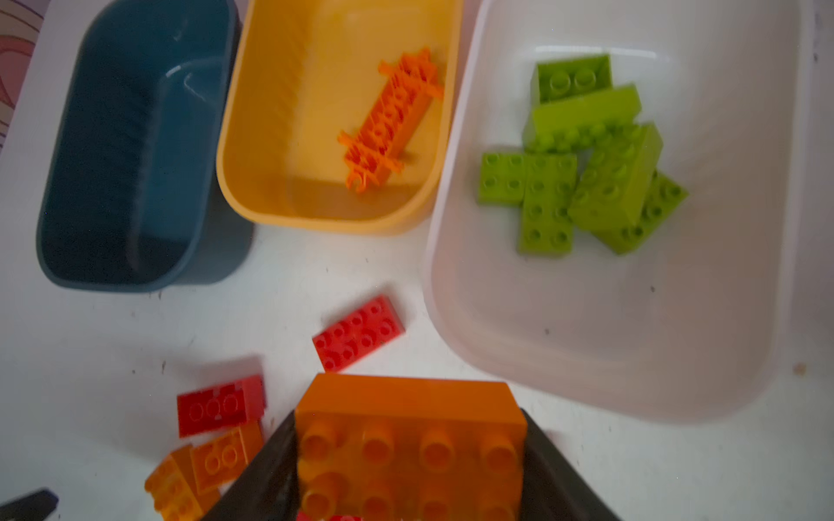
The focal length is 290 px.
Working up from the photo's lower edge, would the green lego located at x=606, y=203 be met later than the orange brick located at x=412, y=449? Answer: Yes.
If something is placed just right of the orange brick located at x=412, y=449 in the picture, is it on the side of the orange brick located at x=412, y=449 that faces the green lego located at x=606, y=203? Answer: Yes.
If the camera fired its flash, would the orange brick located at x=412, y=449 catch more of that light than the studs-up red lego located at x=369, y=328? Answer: Yes.
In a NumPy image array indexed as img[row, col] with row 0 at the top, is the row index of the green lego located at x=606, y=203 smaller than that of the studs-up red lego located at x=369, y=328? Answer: Yes.
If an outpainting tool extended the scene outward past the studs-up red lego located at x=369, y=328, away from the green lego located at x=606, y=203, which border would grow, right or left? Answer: Left.
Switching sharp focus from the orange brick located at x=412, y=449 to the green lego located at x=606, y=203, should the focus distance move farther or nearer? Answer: Farther.
